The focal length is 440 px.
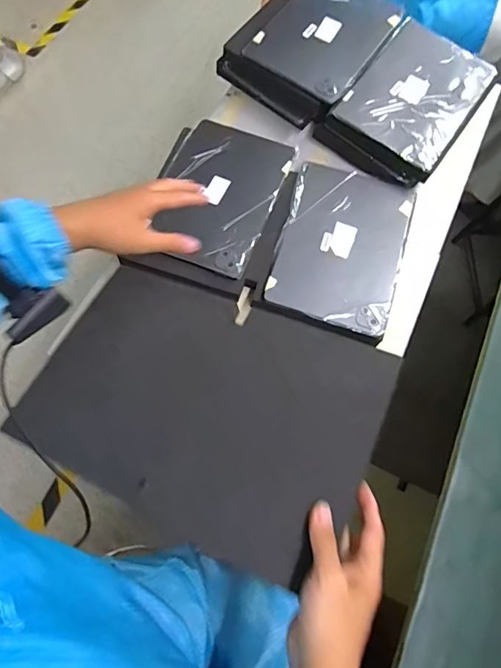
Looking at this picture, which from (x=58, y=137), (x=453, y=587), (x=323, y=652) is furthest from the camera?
(x=58, y=137)

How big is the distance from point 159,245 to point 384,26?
57.6 cm

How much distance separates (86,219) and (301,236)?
1.018 ft

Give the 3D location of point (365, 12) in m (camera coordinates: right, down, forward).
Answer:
(0.191, -0.540, 0.739)

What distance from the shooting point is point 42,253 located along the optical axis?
0.418 metres

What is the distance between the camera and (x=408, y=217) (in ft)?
2.189

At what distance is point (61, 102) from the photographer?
1.506m

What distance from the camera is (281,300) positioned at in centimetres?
60.2

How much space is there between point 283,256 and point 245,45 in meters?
0.360

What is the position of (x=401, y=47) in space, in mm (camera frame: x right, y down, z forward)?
(245, -466, 719)

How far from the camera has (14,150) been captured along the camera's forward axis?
145.7 centimetres

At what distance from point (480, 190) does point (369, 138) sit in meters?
0.757

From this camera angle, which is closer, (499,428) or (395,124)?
(499,428)

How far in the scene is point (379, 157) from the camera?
2.234 ft

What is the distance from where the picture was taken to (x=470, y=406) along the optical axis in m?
0.482

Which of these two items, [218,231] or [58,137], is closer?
[218,231]

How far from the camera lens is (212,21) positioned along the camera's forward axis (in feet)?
5.340

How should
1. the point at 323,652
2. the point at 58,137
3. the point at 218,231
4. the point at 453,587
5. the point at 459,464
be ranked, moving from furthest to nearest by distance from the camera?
the point at 58,137 → the point at 218,231 → the point at 459,464 → the point at 453,587 → the point at 323,652

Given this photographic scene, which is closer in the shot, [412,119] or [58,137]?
[412,119]

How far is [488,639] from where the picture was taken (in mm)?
394

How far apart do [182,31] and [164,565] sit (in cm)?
181.4

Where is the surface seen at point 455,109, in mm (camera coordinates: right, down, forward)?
(318, -350, 693)

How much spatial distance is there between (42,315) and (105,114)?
4.508ft
